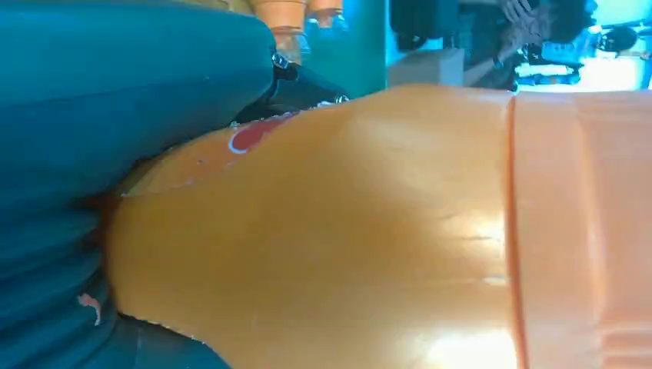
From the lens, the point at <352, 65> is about 614 mm away.
